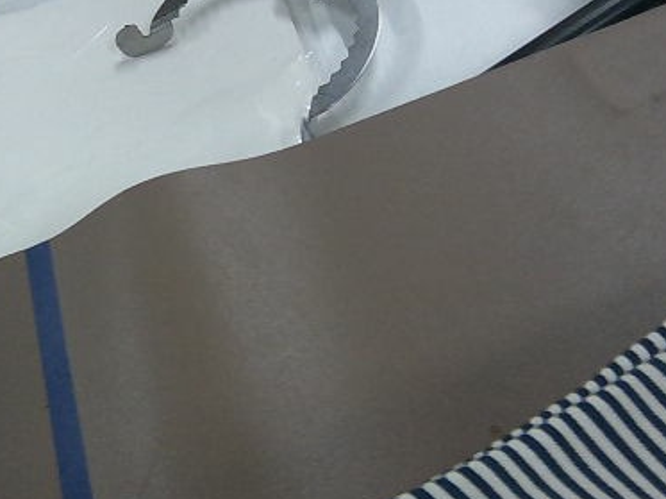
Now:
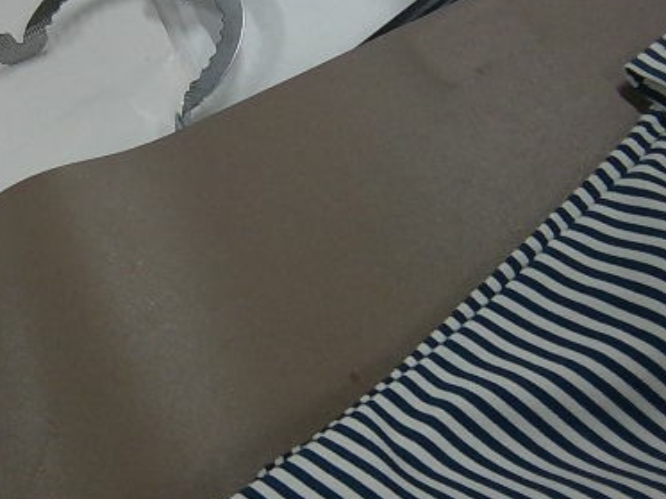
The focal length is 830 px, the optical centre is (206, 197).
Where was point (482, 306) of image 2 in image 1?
[648, 367]
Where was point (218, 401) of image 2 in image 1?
[339, 439]
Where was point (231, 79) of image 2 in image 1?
[363, 86]
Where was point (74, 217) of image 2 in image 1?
[196, 225]
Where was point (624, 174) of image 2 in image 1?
out of view
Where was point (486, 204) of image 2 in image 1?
[657, 250]
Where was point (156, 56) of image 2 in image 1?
[284, 56]
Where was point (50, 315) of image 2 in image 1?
[166, 327]
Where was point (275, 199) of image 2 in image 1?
[414, 224]
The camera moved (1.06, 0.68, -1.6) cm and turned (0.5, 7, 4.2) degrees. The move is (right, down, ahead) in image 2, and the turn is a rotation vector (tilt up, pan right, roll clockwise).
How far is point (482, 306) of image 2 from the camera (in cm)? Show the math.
Same point in image 1: (648, 367)
Lens distortion: small
With the camera's turn undone = (648, 367) rotated by (-0.5, -7, -4.2) degrees = (537, 337)
Disparity in x = 537 - 482 = 55 px
Pixels from centre = 537 - 206 = 331 px
Depth = (focal length * move right - pixels from centre * move ahead) / disparity = (830 * 1.06 - 331 * (-1.6)) / 55 = (879.8 - (-529.6)) / 55 = 1409.4 / 55 = 25.6 cm
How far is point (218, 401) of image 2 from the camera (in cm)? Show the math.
Same point in image 1: (339, 439)
Lens distortion: small
With the camera's turn undone = (339, 439) rotated by (-0.5, -7, -4.2) degrees = (254, 437)
Disparity in x = 254 - 218 = 36 px
Pixels from centre = 254 - 206 = 48 px
Depth = (focal length * move right - pixels from centre * move ahead) / disparity = (830 * 1.06 - 48 * (-1.6)) / 36 = (879.8 - (-76.8)) / 36 = 956.6 / 36 = 26.6 cm
